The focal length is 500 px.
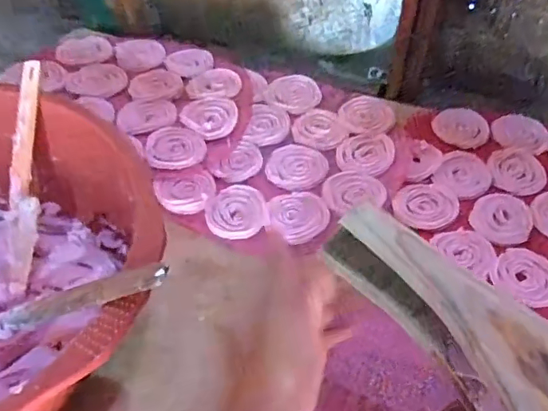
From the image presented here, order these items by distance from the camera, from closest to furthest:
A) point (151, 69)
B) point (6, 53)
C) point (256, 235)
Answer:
point (256, 235)
point (151, 69)
point (6, 53)

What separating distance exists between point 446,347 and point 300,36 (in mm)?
729

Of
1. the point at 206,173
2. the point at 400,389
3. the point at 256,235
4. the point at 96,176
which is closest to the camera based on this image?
the point at 400,389

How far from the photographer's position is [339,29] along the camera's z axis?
2.871 ft

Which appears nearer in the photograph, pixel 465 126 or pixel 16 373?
pixel 16 373

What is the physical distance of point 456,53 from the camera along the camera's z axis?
2.879ft

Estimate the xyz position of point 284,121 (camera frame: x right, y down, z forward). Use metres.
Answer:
(0.016, -0.116, 0.711)

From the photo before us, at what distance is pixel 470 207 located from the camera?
0.603 meters

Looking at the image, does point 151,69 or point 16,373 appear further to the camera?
point 151,69

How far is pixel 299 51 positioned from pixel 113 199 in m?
0.535

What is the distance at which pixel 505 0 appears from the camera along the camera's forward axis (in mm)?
796

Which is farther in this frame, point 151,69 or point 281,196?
point 151,69

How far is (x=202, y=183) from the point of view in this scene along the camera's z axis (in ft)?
2.047

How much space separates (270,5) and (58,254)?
22.79 inches

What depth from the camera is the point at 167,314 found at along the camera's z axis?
0.507m

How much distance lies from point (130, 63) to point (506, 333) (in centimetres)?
69.2

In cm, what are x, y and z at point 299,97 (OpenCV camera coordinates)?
(3.9, -15.7, 74.8)

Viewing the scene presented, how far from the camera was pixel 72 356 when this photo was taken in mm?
349

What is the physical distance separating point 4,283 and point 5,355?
0.218 feet

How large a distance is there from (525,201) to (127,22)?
2.330 feet

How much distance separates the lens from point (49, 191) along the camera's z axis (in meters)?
0.568

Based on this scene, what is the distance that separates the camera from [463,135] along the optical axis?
694 millimetres

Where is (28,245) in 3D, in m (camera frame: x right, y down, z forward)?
(-0.227, 0.038, 0.480)
